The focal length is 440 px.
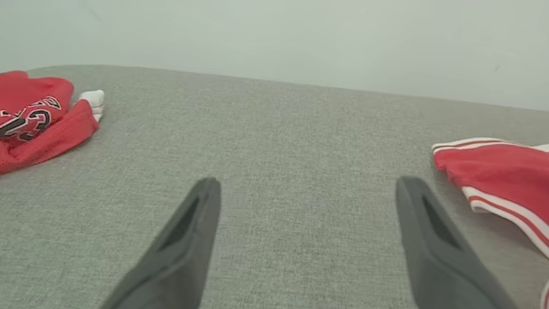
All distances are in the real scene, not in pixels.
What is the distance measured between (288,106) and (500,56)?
37.5 centimetres

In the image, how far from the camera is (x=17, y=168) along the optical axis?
303mm

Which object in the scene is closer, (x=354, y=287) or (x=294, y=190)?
(x=354, y=287)

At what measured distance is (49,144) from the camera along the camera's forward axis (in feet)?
1.03

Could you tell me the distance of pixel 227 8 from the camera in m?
0.61

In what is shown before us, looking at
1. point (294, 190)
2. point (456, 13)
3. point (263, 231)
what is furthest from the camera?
point (456, 13)

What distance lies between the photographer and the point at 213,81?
465mm

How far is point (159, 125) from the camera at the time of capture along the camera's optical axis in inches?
14.24

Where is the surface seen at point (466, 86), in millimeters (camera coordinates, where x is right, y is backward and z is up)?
(283, -623, 101)

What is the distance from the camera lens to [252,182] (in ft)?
0.97

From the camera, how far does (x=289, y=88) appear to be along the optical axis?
0.45m

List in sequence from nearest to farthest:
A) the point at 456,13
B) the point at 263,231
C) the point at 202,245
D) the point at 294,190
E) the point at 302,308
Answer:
the point at 202,245, the point at 302,308, the point at 263,231, the point at 294,190, the point at 456,13

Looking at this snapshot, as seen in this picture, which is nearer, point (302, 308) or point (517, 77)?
point (302, 308)

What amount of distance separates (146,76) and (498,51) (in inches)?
18.54

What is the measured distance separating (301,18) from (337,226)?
0.42 m

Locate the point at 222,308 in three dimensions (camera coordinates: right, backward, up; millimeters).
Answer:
(-25, -212, -77)

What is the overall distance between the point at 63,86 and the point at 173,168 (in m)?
0.14

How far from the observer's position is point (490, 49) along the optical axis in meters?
0.59

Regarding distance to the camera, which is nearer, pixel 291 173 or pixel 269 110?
pixel 291 173

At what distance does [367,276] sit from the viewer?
228 mm

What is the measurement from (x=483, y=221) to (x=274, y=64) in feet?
1.44

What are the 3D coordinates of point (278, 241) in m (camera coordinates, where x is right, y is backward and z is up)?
(0.003, -0.249, -0.051)

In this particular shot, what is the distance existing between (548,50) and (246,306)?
0.59 m
